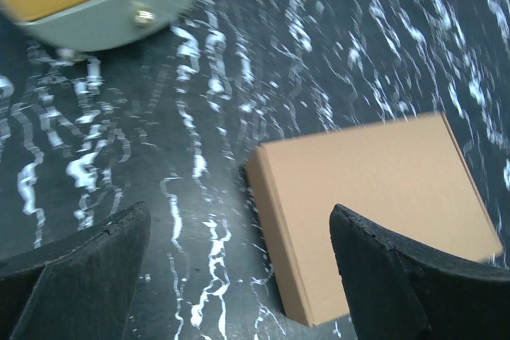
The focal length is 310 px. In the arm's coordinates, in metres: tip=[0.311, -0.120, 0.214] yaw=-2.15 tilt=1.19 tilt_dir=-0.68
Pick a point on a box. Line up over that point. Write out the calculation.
Box: at (387, 169)
Spot straight below the gripper: (196, 242)
Offset right in the image ≈ 0.205 m
Offset up in the image ≈ 0.080 m
Image right, in the arm's axes = (cos(yaw), sin(yaw)) = (cos(-2.15), sin(-2.15)) = (-0.547, -0.837)
Image up, in the arm's axes = (-sin(yaw), cos(yaw)) = (0.837, -0.547)
Move = offset right × image right + offset up × image up = 0.205 × (-0.547, -0.837) + 0.080 × (0.837, -0.547) = (-0.045, -0.215) m
New position = tip + move = (0.311, -0.120) + (-0.045, -0.215) = (0.266, -0.335) m
Distance to move = √((-0.045)² + (-0.215)²) = 0.220 m
Already lined up (within 0.02 m)? 0.220 ≥ 0.02, so no
